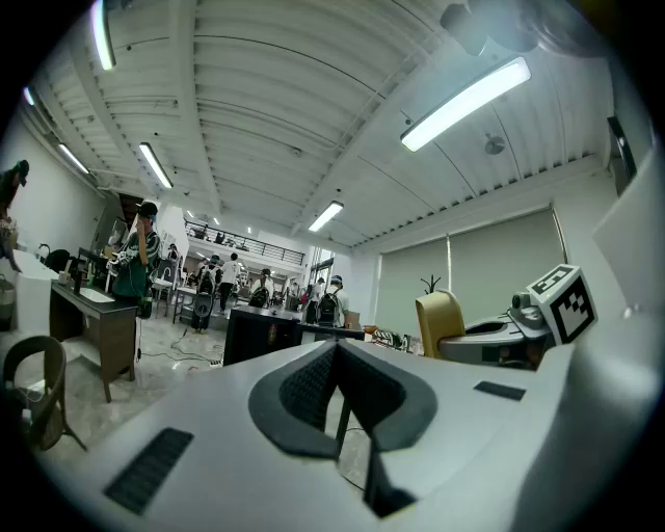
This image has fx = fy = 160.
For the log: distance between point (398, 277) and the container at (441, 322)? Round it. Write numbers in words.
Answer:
three hundred twenty-one centimetres
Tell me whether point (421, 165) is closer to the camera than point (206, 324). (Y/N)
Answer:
Y
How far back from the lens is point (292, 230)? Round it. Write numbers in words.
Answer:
three hundred sixty-seven centimetres
